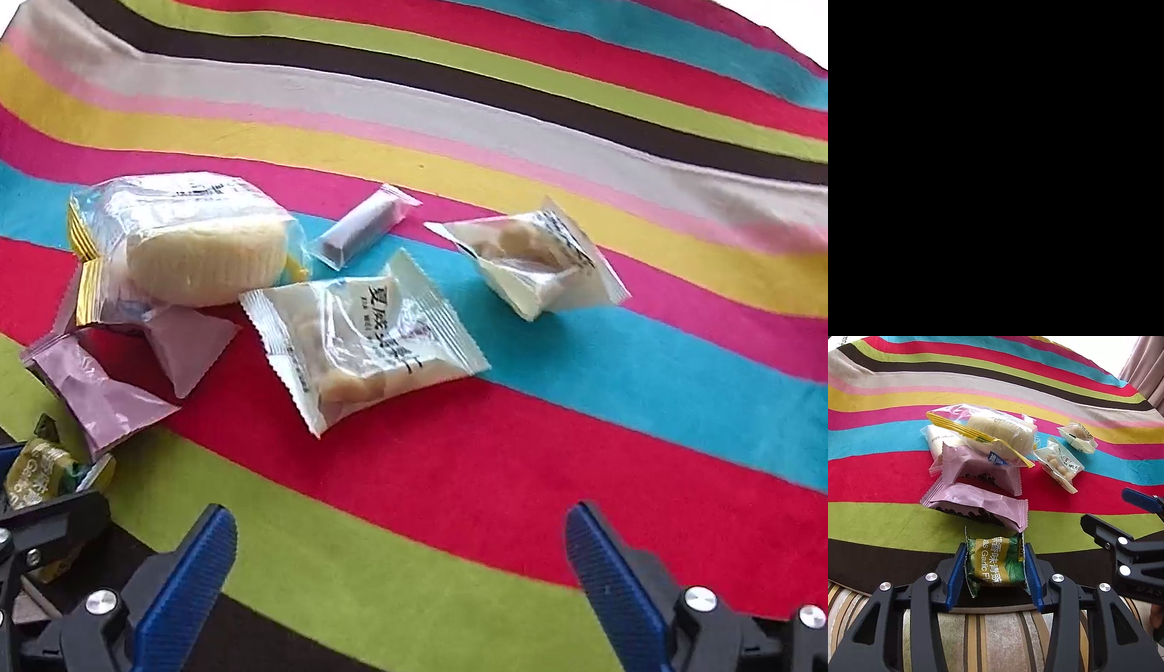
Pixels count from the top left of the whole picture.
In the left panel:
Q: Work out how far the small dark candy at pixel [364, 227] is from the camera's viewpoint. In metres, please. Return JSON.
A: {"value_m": 0.211}
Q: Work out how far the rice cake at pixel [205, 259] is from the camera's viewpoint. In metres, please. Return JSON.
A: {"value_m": 0.148}
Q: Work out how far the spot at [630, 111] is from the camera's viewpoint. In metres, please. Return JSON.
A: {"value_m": 0.313}
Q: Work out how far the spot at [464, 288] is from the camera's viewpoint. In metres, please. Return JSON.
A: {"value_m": 0.204}
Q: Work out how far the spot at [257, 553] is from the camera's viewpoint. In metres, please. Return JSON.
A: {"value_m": 0.129}
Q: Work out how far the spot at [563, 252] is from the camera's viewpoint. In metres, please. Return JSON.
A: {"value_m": 0.178}
